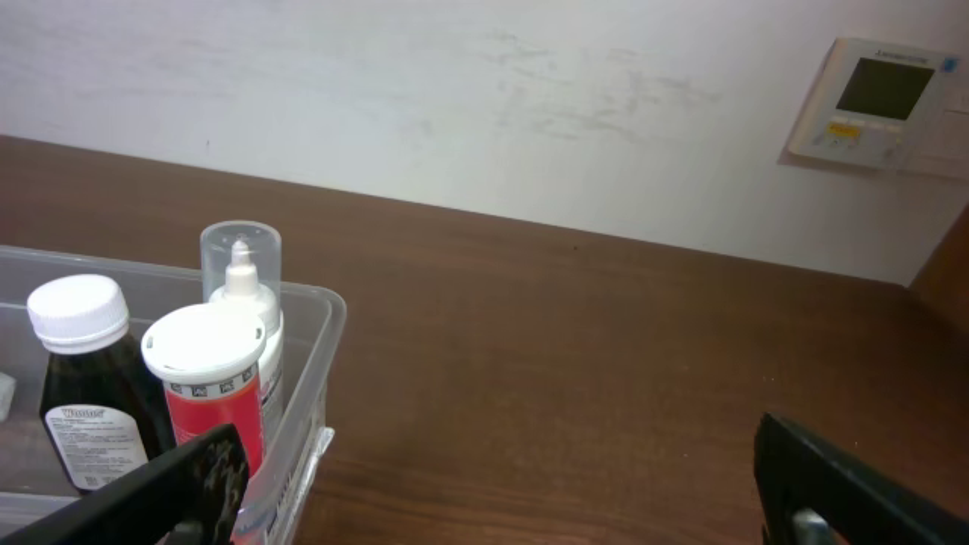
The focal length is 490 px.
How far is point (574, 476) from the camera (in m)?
0.30
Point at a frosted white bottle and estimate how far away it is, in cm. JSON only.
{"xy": [244, 289], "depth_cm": 20.0}
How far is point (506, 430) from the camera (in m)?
0.32
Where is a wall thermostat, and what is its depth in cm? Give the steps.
Position in the image: (875, 96)
Edge pixels: (812, 93), (935, 115)
Apparent span = sqrt((935 - 812)^2 + (115 - 93)^2) = 125 px
Real span: about 13.5 cm
Depth = focal length * real span / apparent span = 490 * 13.5 / 125 = 52.9 cm
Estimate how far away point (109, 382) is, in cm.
20.2
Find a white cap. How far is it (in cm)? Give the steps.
Position in the image: (76, 305)
Edge pixels: (67, 277), (92, 352)
Apparent span = sqrt((92 - 67)^2 + (352 - 277)^2) = 79 px
Real span: about 3.3 cm
Depth = focal length * real span / apparent span = 490 * 3.3 / 79 = 20.5 cm
